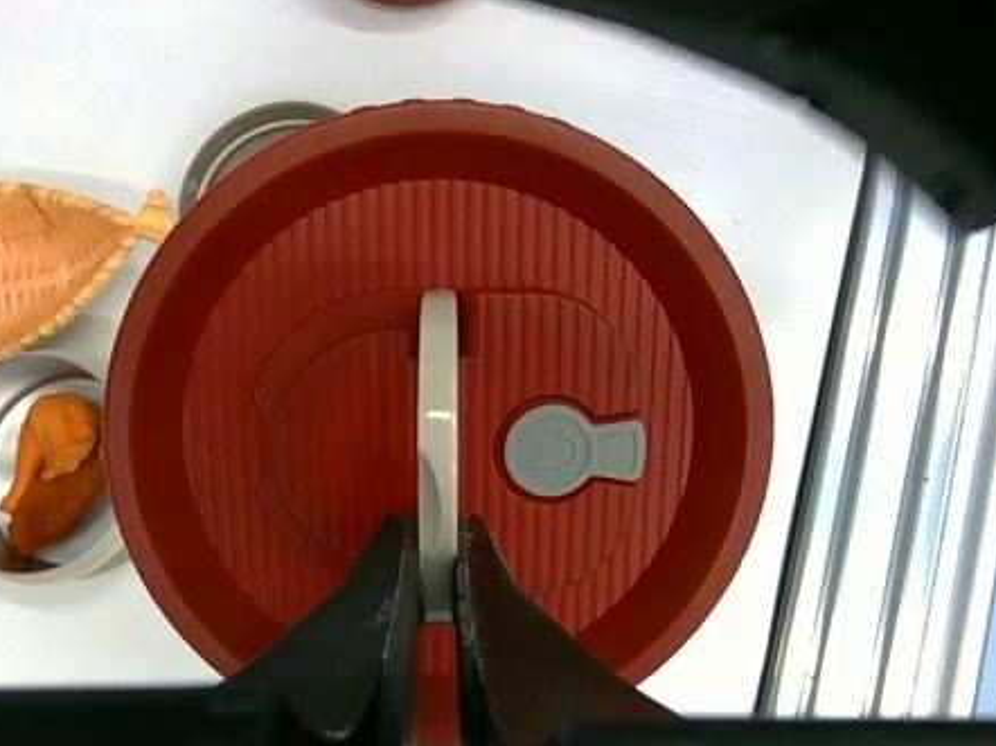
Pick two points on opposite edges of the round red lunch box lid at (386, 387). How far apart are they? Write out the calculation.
True size ≈ 12.0 cm
Edge pixels: (109, 383), (769, 394)
Size in the image = √((769 - 109)² + (394 - 383)²) = 660 px
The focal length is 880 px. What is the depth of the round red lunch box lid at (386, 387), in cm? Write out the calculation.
Distance = focal length · true size / size in the image = 880 · 12.0 / 660 = 16.0 cm
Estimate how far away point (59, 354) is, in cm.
44.6
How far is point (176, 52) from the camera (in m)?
0.50
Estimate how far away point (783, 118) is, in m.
0.46
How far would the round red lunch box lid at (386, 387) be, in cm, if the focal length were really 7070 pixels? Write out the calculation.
Distance = focal length · true size / size in the image = 7070 · 12.0 / 660 = 128.5 cm
